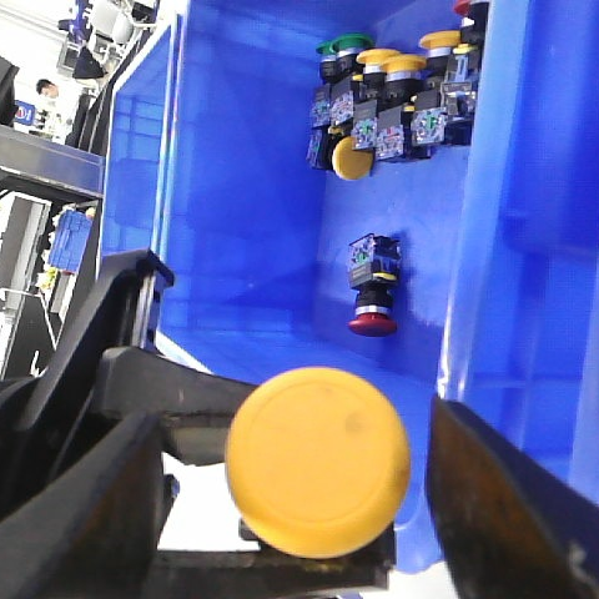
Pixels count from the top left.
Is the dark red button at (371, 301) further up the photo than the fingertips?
Yes.
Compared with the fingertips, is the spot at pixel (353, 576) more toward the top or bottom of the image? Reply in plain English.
The spot at pixel (353, 576) is closer to the bottom edge than the fingertips.
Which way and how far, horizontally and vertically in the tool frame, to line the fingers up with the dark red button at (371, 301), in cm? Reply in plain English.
The in-plane displacement from the gripper axis to the dark red button at (371, 301) amounts to 7.3 cm to the right and 12.1 cm down.
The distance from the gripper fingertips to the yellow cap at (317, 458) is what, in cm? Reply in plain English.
The distance from the fingertips to the yellow cap at (317, 458) is 1.6 cm.
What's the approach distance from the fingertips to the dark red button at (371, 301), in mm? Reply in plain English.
For the fingertips to be even with the dark red button at (371, 301), the arm must advance 377 mm.
